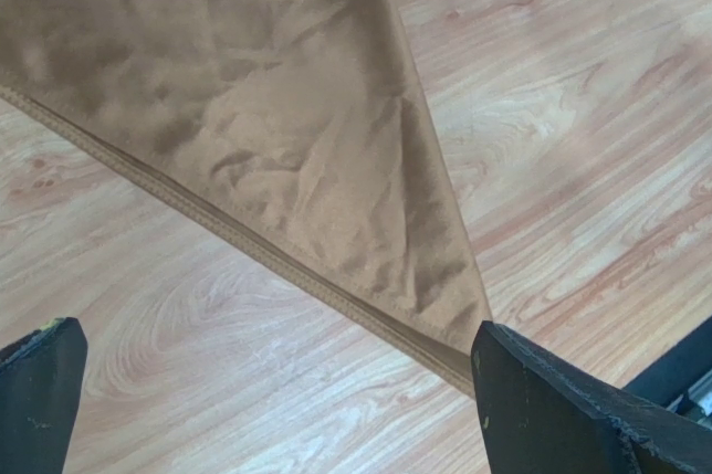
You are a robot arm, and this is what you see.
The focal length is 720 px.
Input: Would moving the gripper 10 centimeters in its pointing direction leave it still before the cloth near (199, 46)?
Output: yes
Input: Which way should I jog the tool to line it up with the cloth near (199, 46), left or right?
Output: Easy: left.
